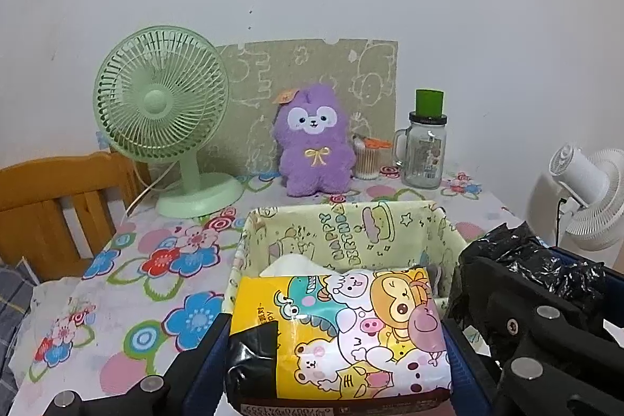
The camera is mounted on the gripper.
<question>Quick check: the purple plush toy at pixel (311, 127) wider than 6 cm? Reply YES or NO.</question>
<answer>YES</answer>
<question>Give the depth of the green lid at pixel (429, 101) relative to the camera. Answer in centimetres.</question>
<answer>I'd say 52.9 cm.</answer>
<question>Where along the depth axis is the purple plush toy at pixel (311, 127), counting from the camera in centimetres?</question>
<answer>That's 56.0 cm.</answer>
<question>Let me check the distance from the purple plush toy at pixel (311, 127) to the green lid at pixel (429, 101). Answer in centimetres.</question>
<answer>Straight line: 21.7 cm.</answer>
